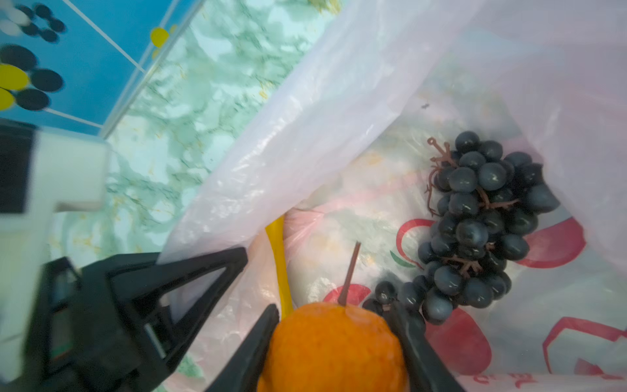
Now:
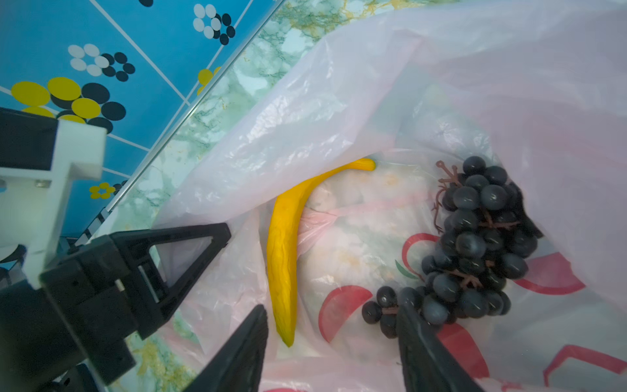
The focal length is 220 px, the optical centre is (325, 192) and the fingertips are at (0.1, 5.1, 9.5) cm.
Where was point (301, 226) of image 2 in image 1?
[286, 229]
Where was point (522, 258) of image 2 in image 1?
[522, 236]
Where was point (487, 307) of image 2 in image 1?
[492, 294]
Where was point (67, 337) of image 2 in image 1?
out of view
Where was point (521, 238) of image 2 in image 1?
[521, 218]
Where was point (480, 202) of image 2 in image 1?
[478, 183]
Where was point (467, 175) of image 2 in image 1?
[460, 153]
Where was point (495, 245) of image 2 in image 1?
[495, 228]
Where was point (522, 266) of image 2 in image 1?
[524, 247]
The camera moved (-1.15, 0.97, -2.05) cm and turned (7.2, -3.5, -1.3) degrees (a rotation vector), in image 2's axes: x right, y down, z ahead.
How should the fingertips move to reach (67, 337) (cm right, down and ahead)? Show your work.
Same point in image 1: out of view, so can't triangulate
Depth ≈ 10.8 cm
Right of the camera ≈ -12.7 cm
Down from the camera ≈ 6.7 cm
From the fingertips = (right, down, depth) − fingertips = (-12.7, 6.7, 10.8) − (0.1, 5.1, 9.5) = (-12.8, 1.6, 1.3) cm
Between the fingers? no
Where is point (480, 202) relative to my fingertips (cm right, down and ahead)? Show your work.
Same point in image 1: (478, 183)
Lens distortion: small, but non-square pixels can throw off triangulation
Depth ≈ 17.6 cm
Right of the camera = (x − centre x) × depth / focal length = (480 − 325) × 17.6 / 220 = 12.4 cm
Down from the camera = (y − centre y) × depth / focal length = (202 − 192) × 17.6 / 220 = 0.8 cm
From the fingertips = (right, down, depth) − fingertips = (12.4, 0.8, 17.6) − (0.1, 5.1, 9.5) = (12.3, -4.3, 8.1) cm
Between the fingers? no
